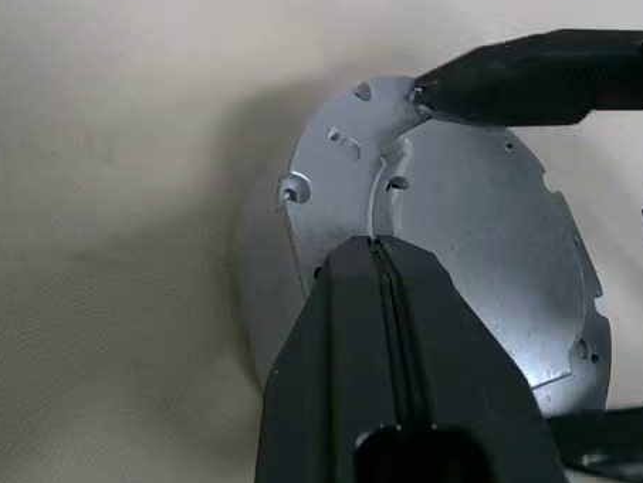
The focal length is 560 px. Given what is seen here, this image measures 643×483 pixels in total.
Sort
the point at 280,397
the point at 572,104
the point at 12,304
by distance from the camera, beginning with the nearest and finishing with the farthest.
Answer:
the point at 280,397 → the point at 12,304 → the point at 572,104

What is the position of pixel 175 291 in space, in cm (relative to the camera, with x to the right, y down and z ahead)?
(-3.1, 1.1, 12.0)

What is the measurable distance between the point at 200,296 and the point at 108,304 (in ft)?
0.06

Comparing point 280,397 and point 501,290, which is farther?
point 501,290

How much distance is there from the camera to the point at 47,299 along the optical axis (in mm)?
106

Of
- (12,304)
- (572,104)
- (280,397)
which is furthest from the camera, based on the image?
(572,104)

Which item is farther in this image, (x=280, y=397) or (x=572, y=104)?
(x=572, y=104)

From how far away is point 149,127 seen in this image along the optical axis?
128 millimetres

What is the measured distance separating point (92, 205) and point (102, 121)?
0.02 metres

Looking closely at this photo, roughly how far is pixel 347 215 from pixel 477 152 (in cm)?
4.7

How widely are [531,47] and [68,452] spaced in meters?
0.13

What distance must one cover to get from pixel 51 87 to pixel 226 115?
4.1 centimetres

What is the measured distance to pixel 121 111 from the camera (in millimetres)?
126

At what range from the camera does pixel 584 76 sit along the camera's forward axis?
0.13 metres

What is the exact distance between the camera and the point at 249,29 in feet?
0.51

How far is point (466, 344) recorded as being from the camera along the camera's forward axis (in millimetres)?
67

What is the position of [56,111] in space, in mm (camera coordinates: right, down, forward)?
(-56, -28, 117)

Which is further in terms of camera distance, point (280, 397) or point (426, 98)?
point (426, 98)

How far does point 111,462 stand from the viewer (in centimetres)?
10.4

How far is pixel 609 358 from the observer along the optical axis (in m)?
0.14

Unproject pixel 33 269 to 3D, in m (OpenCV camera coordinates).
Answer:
(-0.055, 0.005, 0.106)

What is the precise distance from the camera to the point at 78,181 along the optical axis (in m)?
0.12
